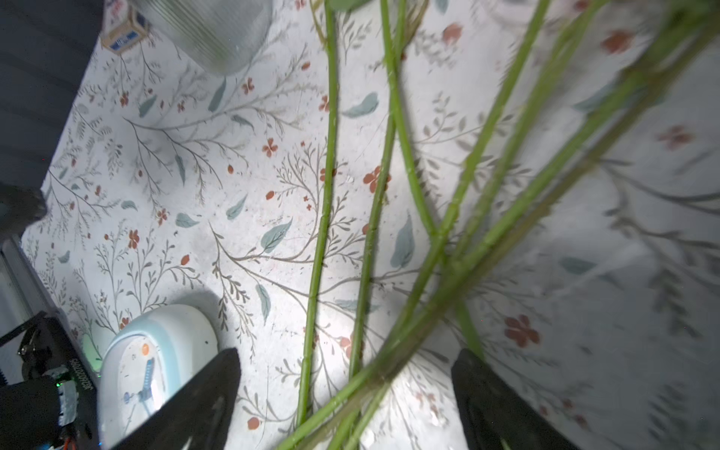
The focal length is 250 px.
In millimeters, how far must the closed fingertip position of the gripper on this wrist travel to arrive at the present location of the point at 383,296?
59

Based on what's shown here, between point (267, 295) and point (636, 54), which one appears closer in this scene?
point (636, 54)

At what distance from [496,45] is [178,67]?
29.0 centimetres

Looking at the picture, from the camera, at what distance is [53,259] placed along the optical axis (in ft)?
1.034

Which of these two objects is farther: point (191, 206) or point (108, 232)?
point (108, 232)

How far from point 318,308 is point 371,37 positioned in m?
0.176

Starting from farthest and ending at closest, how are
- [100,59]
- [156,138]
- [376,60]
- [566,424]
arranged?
[100,59] → [156,138] → [376,60] → [566,424]

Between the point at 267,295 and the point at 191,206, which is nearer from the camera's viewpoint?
the point at 267,295

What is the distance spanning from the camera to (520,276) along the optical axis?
123 mm

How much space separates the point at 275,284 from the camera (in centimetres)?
17.9

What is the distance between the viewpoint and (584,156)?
11.8 cm

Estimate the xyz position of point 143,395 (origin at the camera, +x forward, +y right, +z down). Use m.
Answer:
(0.176, -0.142, 0.116)

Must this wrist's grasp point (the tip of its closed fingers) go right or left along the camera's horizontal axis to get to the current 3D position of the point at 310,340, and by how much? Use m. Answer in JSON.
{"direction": "left", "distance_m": 0.022}

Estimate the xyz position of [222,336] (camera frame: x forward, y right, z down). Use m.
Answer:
(0.192, -0.095, 0.084)

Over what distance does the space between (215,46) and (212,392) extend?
236 millimetres

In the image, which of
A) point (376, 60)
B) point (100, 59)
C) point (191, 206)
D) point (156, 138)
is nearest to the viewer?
point (376, 60)

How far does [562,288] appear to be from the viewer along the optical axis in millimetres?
116

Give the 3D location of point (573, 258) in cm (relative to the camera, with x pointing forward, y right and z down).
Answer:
(11.6, 10.5, 1.7)

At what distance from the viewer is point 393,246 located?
0.150 m

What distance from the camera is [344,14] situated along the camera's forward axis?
186 mm

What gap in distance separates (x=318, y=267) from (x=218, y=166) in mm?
129

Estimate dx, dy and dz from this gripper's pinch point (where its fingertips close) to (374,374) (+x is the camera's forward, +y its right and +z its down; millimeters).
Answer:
(29, 14, 20)

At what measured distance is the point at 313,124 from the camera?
184mm

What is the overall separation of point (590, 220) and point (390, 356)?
110mm

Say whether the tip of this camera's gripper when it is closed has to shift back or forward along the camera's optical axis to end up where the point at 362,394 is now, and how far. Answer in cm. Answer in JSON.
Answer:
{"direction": "forward", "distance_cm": 3.3}

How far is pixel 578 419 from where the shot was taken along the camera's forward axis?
0.109 meters
